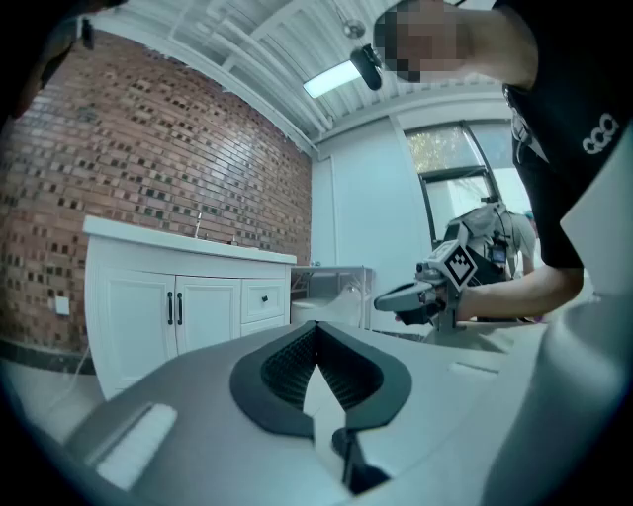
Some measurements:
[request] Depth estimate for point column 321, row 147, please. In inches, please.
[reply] Somewhere near 87.2 inches.
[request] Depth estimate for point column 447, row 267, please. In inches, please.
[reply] That's 7.8 inches.
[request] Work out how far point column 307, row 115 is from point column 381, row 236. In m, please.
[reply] 1.921 meters
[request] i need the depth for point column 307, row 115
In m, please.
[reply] That's 1.633 meters.
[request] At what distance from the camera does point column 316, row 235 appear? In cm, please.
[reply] Estimated at 201.0 centimeters.
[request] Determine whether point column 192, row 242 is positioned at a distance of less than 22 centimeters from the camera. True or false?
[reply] false
